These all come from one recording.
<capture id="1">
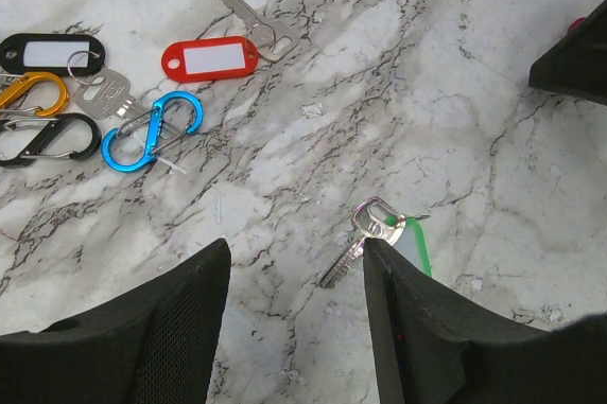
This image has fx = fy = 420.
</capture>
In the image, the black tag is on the left.
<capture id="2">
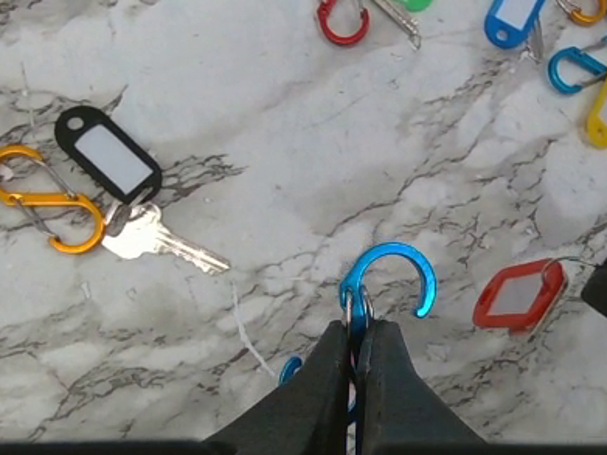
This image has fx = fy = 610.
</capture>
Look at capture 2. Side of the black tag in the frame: left.
